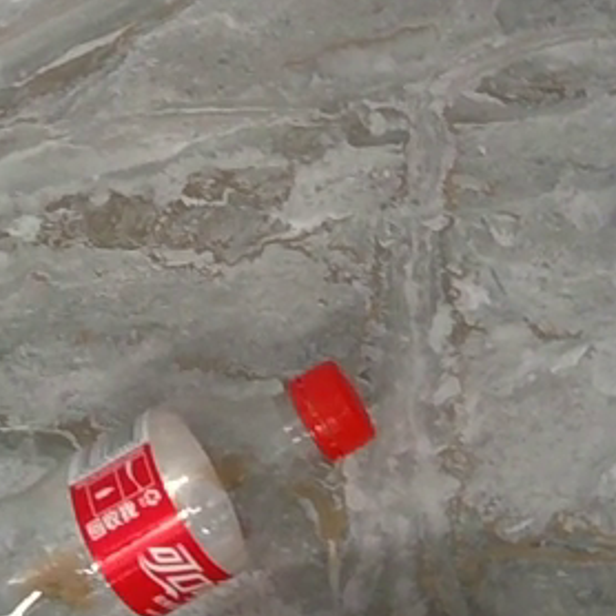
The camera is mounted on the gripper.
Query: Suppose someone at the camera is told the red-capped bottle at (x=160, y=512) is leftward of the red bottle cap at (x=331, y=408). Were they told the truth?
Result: Yes.
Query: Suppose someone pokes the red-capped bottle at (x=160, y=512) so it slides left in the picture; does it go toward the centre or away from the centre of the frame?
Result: Away from the centre.
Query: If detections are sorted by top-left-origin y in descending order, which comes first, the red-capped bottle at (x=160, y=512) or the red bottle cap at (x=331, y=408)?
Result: The red-capped bottle.
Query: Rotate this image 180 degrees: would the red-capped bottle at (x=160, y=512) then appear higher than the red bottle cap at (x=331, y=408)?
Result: Yes.
